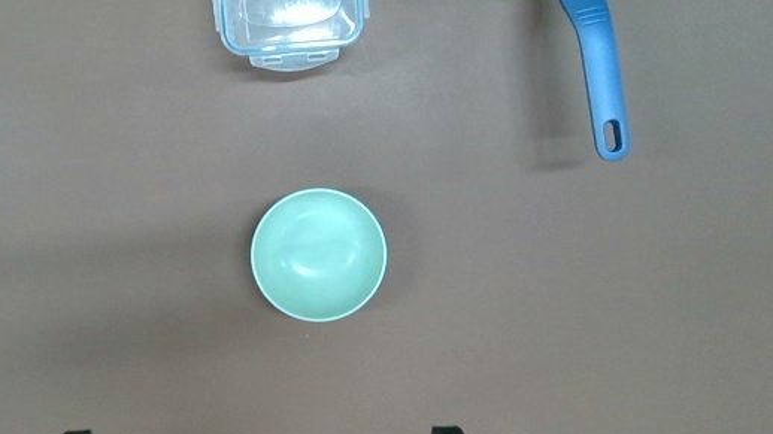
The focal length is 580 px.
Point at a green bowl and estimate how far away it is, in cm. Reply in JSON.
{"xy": [320, 249], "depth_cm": 61.7}
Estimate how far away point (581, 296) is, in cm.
62.5
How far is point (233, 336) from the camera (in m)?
0.633
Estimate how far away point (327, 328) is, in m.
0.633
